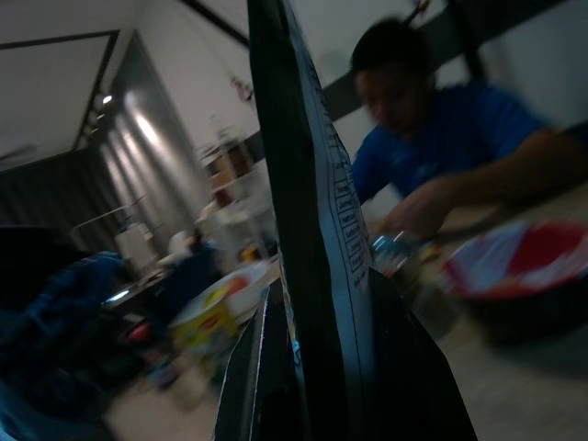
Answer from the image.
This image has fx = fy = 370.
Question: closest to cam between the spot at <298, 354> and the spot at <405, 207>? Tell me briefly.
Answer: Looks like the spot at <298, 354>.

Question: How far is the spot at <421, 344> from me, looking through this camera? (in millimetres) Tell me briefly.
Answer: Looks like 69 millimetres.

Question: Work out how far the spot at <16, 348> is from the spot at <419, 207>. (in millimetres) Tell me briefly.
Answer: About 536 millimetres.

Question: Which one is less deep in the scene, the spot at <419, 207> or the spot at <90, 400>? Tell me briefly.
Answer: The spot at <90, 400>, I think.

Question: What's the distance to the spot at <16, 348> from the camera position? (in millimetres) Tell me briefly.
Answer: 169 millimetres, roughly.

